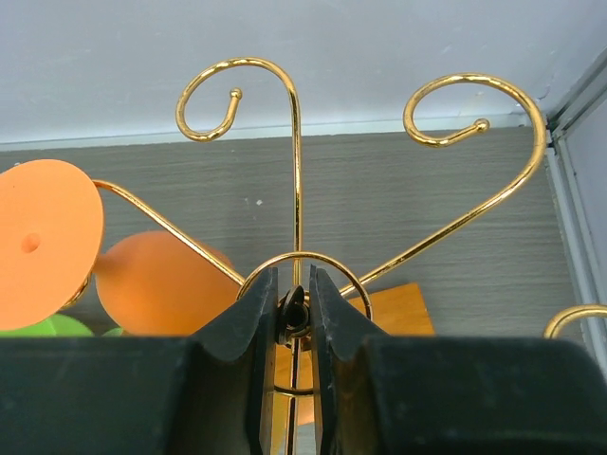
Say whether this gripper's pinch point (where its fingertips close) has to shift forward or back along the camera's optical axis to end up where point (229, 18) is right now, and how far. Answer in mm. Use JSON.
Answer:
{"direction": "forward", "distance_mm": 251}

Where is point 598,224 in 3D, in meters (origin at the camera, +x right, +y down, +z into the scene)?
(0.389, -0.010, 0.477)

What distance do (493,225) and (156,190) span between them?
470mm

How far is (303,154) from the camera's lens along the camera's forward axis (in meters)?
0.54

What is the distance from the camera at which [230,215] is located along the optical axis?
0.52 meters

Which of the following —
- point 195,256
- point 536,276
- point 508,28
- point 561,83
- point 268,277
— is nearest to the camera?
point 268,277

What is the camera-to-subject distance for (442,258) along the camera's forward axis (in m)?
0.47

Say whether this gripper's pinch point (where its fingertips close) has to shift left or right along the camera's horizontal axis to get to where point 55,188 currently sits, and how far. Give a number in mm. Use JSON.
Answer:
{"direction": "left", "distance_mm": 107}

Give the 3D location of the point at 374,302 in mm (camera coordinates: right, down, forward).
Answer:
(91, 85, 447)

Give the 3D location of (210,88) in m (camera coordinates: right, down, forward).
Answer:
(-0.120, -0.194, 0.503)

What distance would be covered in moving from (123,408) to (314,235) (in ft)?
1.55

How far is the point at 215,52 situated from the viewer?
444 millimetres

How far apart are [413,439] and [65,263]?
164 mm

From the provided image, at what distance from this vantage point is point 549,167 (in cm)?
50.6

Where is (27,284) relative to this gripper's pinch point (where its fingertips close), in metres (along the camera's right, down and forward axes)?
(-0.110, 0.004, 0.003)

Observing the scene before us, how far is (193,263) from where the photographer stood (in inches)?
9.95

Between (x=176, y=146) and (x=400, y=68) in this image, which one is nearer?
(x=400, y=68)

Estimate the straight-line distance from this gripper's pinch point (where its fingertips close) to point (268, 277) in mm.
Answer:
22

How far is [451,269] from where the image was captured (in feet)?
1.53

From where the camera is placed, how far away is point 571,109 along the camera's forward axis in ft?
1.66

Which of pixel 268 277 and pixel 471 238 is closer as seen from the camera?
pixel 268 277

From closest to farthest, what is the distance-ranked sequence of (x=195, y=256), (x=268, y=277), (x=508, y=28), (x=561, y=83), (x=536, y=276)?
(x=268, y=277), (x=195, y=256), (x=508, y=28), (x=536, y=276), (x=561, y=83)

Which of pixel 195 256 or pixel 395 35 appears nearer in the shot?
pixel 195 256

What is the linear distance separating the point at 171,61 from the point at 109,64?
8.0cm

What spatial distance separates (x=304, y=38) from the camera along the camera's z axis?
1.398 feet

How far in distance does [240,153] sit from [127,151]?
0.18 m

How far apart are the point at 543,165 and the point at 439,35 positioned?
9.22 inches
